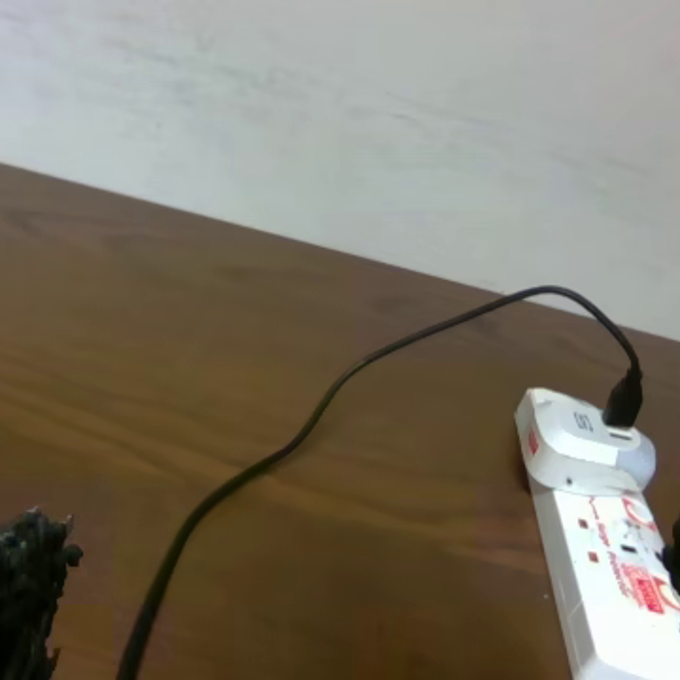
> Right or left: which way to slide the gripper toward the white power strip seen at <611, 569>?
right
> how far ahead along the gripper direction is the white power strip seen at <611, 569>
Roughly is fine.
roughly 15 centimeters
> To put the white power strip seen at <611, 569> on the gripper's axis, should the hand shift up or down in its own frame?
down
